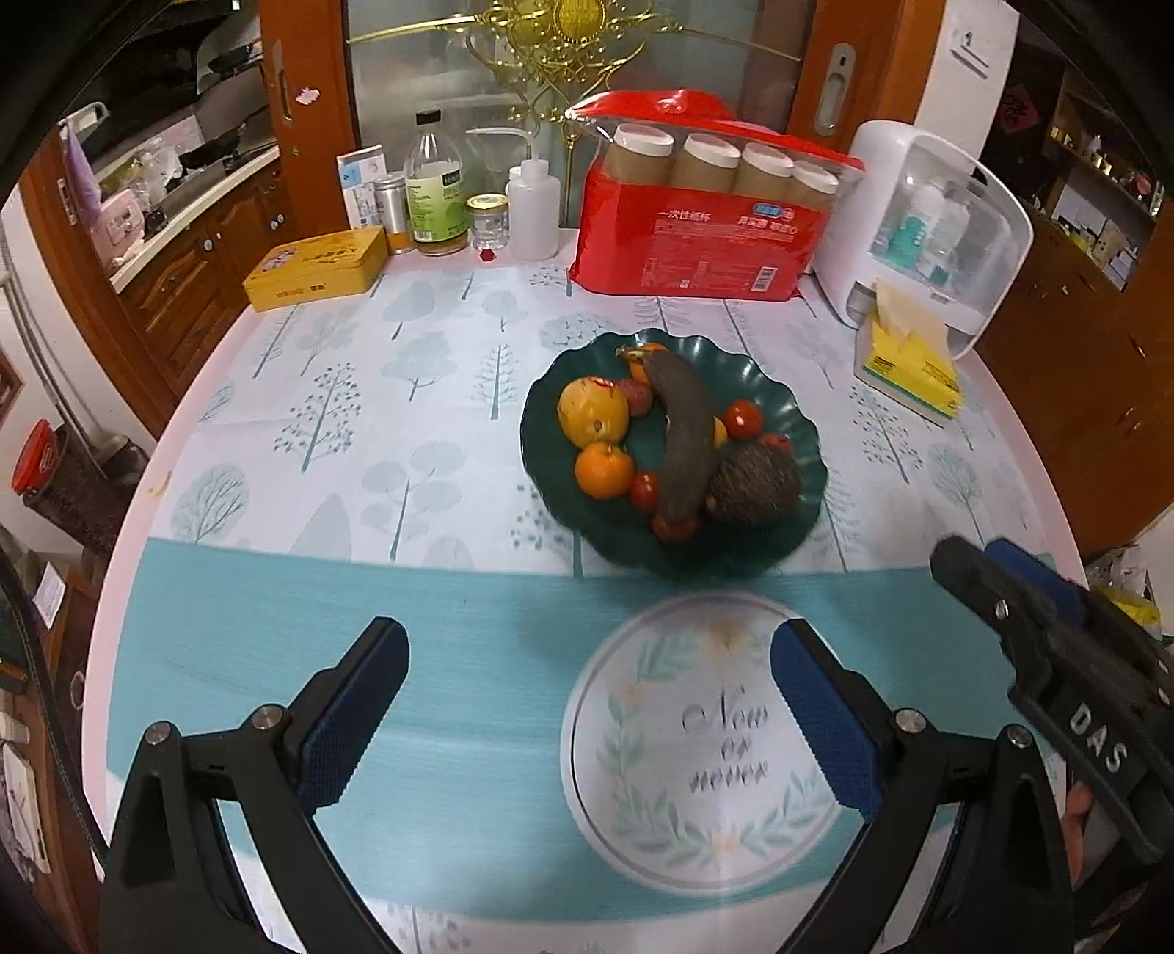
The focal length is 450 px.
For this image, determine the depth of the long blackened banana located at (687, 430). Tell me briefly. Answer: The depth is 11.5 in.
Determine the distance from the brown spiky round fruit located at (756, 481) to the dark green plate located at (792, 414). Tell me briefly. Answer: The distance is about 4.8 in.
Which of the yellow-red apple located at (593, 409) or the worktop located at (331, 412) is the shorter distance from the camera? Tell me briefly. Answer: The yellow-red apple is in front.
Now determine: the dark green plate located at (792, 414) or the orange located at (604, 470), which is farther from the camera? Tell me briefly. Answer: Probably the dark green plate.
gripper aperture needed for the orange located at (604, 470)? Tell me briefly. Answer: The orange located at (604, 470): about 1.6 in.
